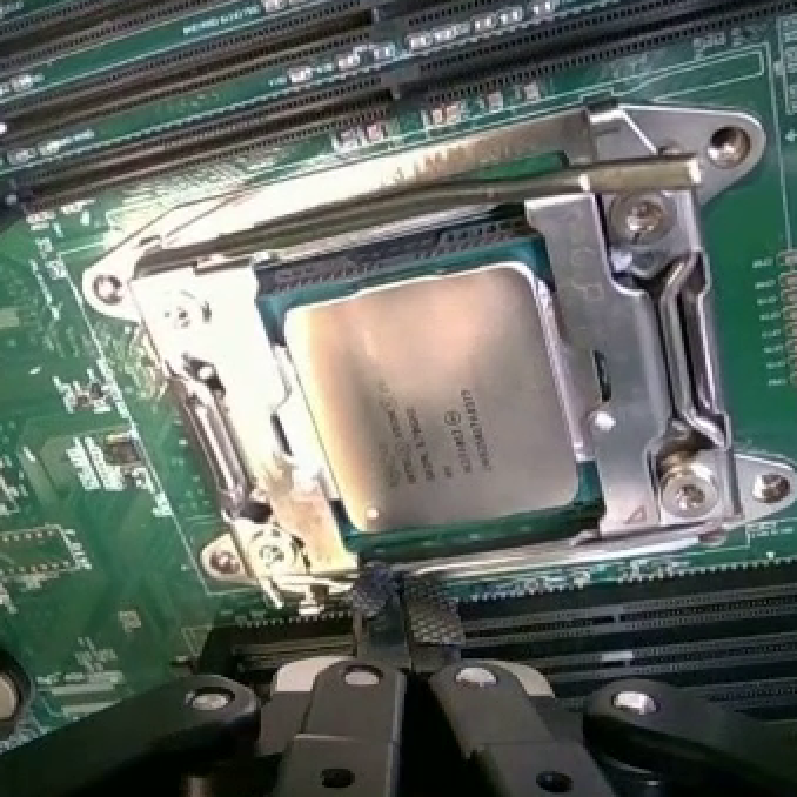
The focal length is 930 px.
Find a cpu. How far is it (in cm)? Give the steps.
Position in the image: (452, 410)
Opposite edges: (318, 430), (559, 380)
Span in pixels = sqrt((559 - 318)**2 + (430 - 380)**2) = 246 px
Real span ~ 3.8 cm
Distance from the camera = focal length * real span / span in pixels = 930 * 3.8 / 246 = 14.4 cm
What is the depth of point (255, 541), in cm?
16.0
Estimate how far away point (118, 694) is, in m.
0.195
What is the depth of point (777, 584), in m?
0.152
